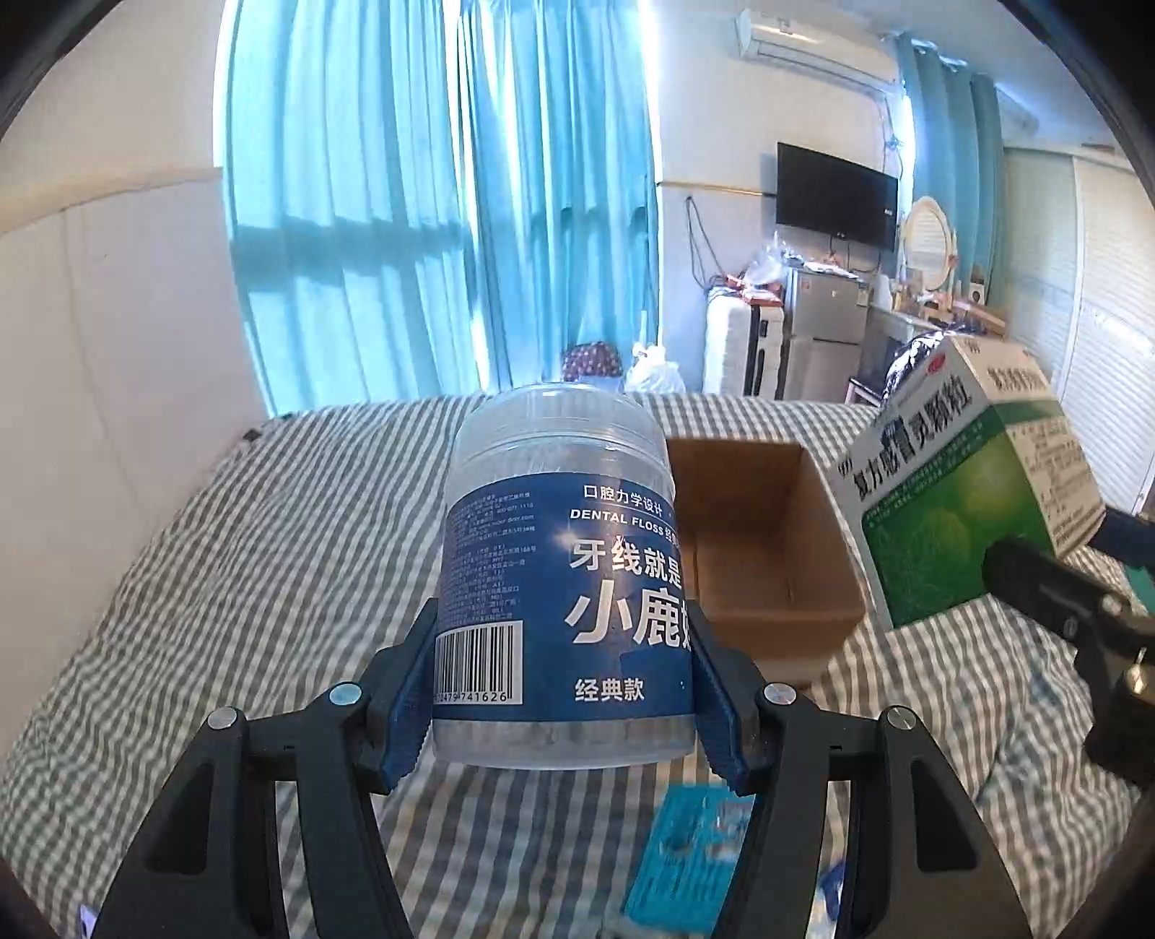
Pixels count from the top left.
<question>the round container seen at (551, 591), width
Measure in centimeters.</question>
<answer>5.3 cm</answer>
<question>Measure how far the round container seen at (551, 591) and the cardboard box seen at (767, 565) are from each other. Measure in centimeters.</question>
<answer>36.7 cm</answer>
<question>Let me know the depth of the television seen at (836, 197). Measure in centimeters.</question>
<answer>149.4 cm</answer>
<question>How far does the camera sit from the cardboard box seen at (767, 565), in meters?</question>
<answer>0.385 m</answer>
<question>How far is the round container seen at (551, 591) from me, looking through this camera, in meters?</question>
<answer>0.080 m</answer>
